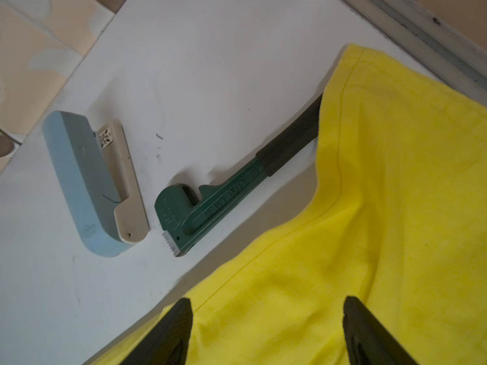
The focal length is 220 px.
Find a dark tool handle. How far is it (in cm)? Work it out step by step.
Position in the image: (299, 133)
Edge pixels: (262, 166), (318, 115)
Apparent size = √((318 − 262)² + (166 − 115)²) = 76 px
True size ≈ 6.2 cm
Depth = focal length × true size / apparent size = 220 × 6.2 / 76 = 17.9 cm
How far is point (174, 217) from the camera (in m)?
0.211
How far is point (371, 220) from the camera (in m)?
0.170
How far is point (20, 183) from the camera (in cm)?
34.8
